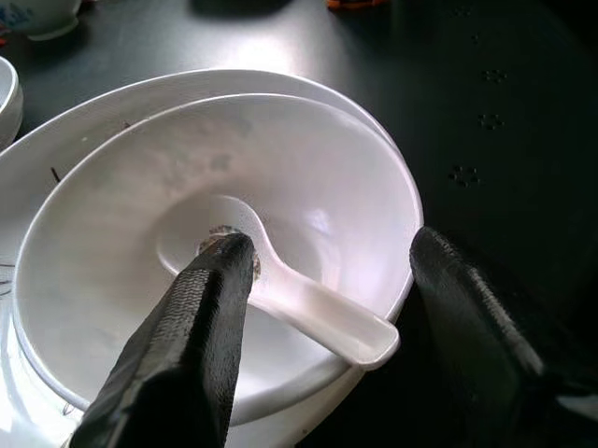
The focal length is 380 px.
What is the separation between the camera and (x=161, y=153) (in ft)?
0.561

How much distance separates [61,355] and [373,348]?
9.0 centimetres

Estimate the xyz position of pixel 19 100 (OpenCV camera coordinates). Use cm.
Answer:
(-18.9, -8.3, 25.8)

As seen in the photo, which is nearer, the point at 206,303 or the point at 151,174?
the point at 206,303

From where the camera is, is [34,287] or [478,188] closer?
[34,287]

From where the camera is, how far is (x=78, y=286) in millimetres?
138

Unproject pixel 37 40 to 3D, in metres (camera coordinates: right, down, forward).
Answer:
(-0.275, -0.192, 0.402)

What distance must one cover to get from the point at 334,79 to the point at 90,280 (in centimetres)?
21.8

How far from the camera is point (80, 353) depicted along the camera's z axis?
11.7 cm

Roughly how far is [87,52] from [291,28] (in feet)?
0.657

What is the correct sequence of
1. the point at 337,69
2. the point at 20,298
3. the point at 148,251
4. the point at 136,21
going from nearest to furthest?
the point at 20,298 → the point at 148,251 → the point at 337,69 → the point at 136,21

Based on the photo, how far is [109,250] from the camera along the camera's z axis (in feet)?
0.512

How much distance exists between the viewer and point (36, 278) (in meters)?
0.126

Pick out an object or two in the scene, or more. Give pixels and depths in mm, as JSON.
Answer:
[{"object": "white spoon", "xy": [308, 304], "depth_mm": 119}, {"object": "small white bowl", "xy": [139, 187], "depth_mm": 169}]

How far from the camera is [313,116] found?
16.3 centimetres

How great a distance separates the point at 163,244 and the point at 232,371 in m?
0.110

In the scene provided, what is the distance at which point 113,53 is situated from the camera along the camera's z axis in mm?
362

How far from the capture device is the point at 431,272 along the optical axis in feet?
0.297
